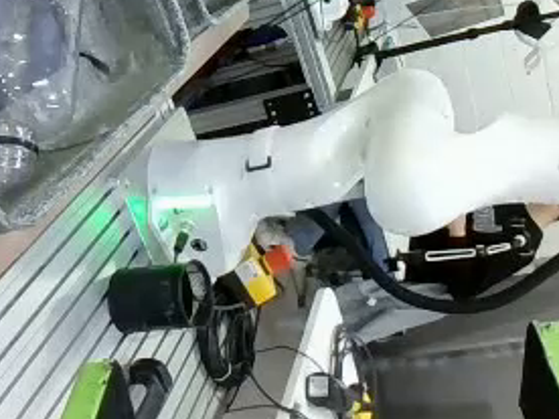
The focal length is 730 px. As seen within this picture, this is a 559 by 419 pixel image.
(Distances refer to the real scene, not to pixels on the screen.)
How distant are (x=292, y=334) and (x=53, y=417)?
1.735 ft

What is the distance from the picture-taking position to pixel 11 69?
20.12 inches

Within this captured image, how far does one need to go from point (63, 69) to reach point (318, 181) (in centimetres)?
40.4

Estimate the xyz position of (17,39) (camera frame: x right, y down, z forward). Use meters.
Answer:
(-0.197, -0.127, 0.514)

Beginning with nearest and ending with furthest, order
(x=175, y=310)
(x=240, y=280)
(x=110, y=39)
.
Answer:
1. (x=110, y=39)
2. (x=175, y=310)
3. (x=240, y=280)

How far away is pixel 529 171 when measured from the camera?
2.588ft

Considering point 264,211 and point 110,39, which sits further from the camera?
point 264,211

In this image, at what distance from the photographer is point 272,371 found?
1.12 metres

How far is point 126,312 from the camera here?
85.4cm

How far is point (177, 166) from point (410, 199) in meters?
0.30

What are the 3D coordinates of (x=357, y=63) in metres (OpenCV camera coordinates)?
(0.264, -0.484, 2.397)

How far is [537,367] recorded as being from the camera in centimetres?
12.5

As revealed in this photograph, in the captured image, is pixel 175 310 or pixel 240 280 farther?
pixel 240 280

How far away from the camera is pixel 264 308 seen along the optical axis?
4.132 ft

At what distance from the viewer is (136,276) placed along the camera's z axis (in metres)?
0.86

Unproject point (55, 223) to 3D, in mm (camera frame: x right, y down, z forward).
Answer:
(-249, 17, 790)

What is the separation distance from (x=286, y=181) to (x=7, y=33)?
45.3cm

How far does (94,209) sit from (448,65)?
9.750 ft

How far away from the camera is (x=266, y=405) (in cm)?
106.5

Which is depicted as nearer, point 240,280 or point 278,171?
point 278,171

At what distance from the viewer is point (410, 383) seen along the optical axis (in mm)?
4111

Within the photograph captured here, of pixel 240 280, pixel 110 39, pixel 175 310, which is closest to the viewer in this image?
pixel 110 39

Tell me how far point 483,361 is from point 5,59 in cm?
390.9
